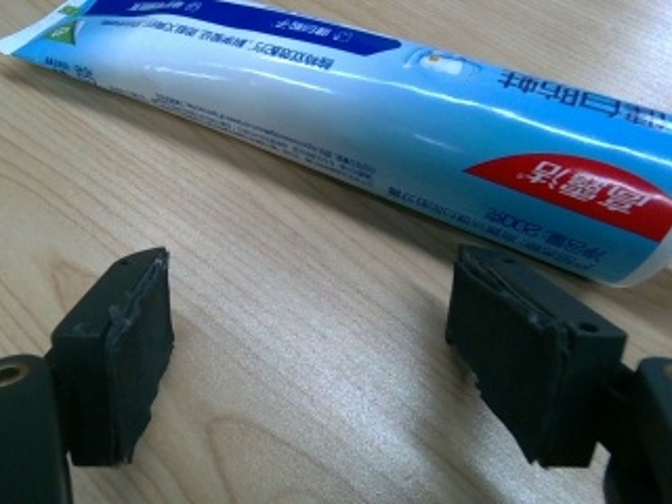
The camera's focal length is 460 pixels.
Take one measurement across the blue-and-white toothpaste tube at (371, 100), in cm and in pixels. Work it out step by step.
Actual size ≈ 3.5 cm
Edges: (349, 181), (388, 39)
Size in pixels = √((388 − 349)² + (181 − 39)²) = 147 px
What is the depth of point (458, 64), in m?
0.103
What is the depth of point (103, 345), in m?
0.062
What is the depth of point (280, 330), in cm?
10.8
